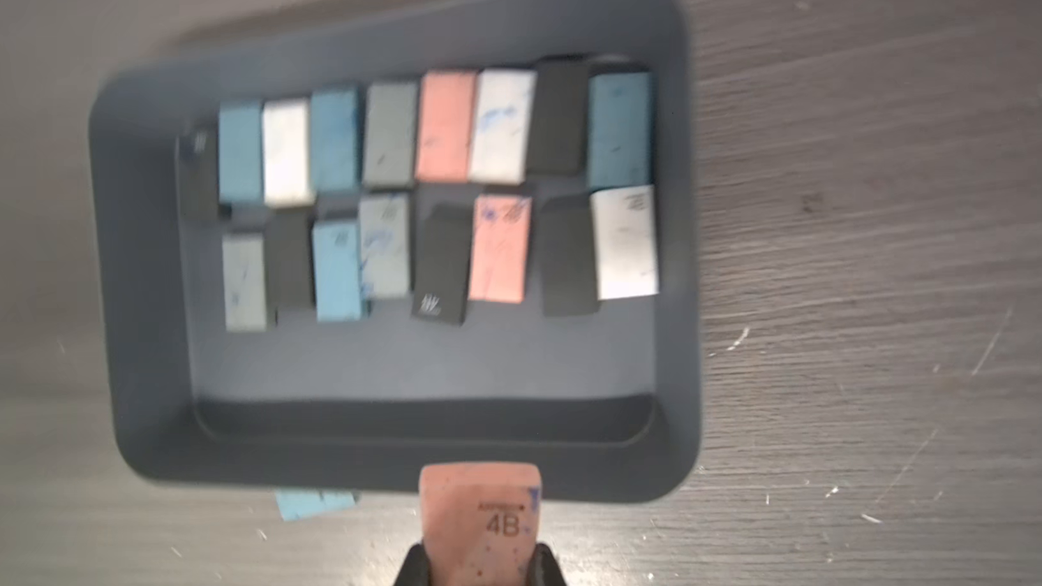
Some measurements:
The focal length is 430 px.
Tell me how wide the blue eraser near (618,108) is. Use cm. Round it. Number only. 3
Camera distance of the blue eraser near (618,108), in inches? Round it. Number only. 7
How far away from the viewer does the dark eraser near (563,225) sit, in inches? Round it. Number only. 8
